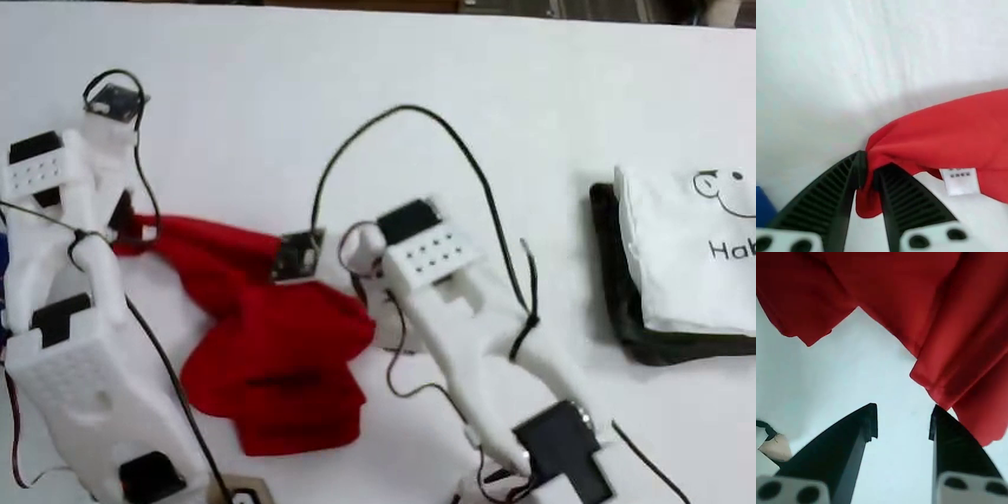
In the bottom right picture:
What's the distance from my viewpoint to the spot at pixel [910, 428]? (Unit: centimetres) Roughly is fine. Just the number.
19
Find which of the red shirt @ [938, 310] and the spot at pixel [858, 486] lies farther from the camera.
spot at pixel [858, 486]
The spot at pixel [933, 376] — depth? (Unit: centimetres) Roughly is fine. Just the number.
15
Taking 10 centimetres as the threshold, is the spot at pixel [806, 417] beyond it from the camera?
yes
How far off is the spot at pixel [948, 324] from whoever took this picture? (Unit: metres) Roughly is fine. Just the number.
0.14
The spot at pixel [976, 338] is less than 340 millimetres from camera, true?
yes
